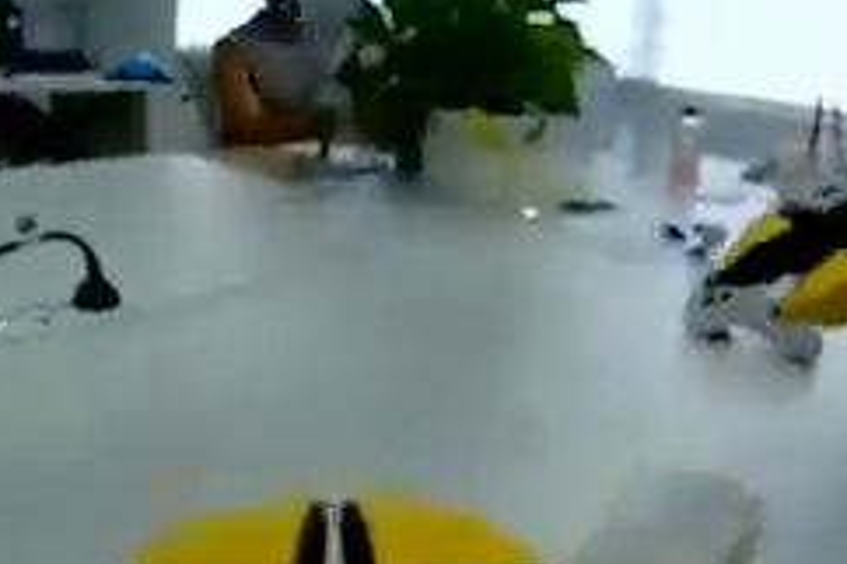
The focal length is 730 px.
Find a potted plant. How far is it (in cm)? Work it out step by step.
Location: (463, 71)
Edge pixels: (350, 29), (579, 105)
Size in pixels = sqrt((579 - 350)**2 + (105 - 29)**2) = 241 px
Actual size ~ 36.9 cm
Distance = focal length * actual size / size in pixels = 730 * 36.9 / 241 = 111.8 cm
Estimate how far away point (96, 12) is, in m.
4.930
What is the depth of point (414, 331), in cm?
54.3
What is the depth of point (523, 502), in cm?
32.1
